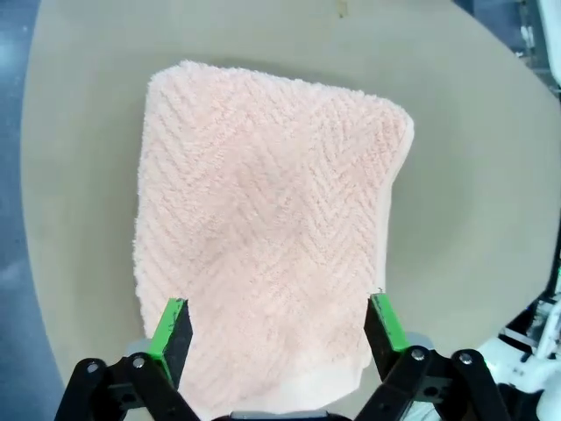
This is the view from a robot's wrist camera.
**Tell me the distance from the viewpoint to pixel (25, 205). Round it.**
17 centimetres.

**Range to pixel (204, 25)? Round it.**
21 centimetres.

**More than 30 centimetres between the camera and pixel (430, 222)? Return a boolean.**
True

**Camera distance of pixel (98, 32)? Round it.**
17 centimetres.

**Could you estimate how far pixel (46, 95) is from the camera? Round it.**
16 centimetres.

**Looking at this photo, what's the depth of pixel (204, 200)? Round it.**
19 centimetres.

